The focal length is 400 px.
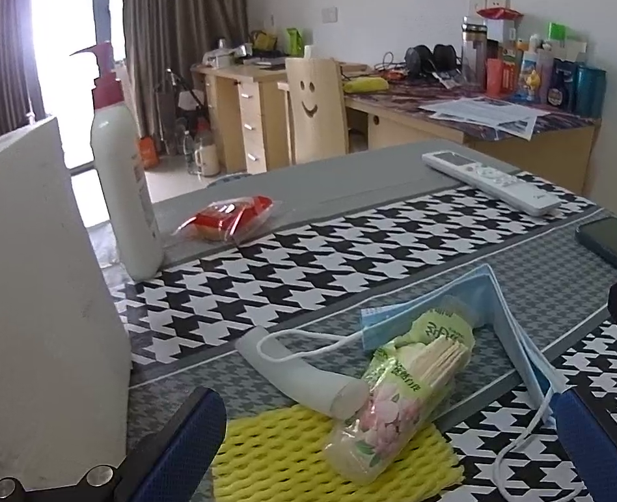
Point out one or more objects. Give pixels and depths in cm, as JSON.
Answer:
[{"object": "pale plastic tube", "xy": [309, 380], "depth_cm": 20.0}]

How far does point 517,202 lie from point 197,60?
362.7 cm

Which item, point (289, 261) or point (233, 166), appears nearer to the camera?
point (289, 261)

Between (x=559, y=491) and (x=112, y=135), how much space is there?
0.362 metres

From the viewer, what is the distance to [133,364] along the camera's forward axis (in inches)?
9.74

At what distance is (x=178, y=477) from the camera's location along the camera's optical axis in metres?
0.082

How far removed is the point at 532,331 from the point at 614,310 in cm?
15.1

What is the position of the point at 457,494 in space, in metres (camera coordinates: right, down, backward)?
(0.064, 0.112, -0.150)

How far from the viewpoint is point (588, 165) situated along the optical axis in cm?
95.2

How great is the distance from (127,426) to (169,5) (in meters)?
3.783

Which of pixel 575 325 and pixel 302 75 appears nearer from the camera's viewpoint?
pixel 575 325

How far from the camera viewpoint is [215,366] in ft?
0.790

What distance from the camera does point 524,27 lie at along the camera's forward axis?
0.999 metres

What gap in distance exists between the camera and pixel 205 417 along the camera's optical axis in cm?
10.0

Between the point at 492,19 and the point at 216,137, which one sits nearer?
the point at 492,19

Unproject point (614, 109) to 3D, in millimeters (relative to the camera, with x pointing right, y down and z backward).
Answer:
(814, -416, -819)

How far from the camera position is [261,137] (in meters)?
1.841

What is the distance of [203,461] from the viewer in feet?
0.313
